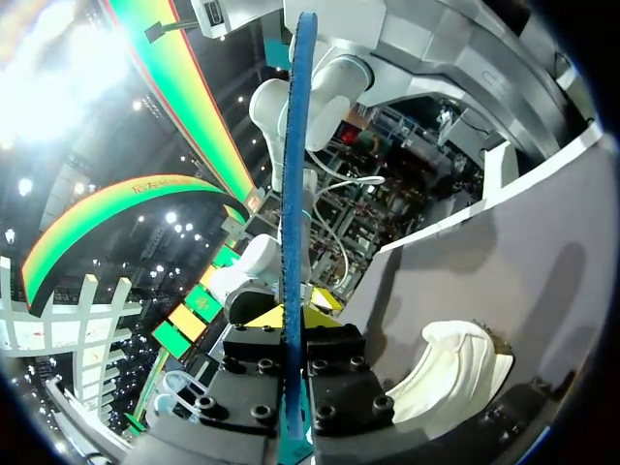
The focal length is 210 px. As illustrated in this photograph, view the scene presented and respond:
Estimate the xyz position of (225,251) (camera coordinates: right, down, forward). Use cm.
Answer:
(-265.6, 66.4, 664.8)

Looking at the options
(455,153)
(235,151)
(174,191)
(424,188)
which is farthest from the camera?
(235,151)

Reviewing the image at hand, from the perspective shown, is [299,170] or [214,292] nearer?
[299,170]

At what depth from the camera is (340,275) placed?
7.736 ft

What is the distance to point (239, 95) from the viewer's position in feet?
14.340

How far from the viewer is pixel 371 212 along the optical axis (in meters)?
2.502

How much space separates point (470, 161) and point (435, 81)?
1.662 m

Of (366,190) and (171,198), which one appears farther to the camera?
(171,198)

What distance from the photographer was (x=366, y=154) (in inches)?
99.55

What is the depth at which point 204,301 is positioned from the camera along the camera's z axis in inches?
238.59

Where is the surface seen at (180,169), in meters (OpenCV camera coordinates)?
(-3.133, -1.610, 4.412)

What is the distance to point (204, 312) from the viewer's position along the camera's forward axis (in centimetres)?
591.5

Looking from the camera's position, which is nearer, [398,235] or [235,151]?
[398,235]

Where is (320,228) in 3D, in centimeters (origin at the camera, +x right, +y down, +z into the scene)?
(20.3, -4.5, 244.5)

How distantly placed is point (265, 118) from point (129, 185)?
4.222 metres

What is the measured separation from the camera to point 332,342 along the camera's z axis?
7.3 centimetres

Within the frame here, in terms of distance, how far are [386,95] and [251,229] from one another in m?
2.112

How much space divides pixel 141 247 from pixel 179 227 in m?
1.334

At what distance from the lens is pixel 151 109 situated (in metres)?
2.732

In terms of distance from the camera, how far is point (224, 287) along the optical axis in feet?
1.304

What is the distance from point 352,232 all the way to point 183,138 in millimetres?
4368

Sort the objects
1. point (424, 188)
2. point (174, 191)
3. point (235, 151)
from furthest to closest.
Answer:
point (235, 151), point (174, 191), point (424, 188)

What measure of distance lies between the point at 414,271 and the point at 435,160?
245.9 centimetres
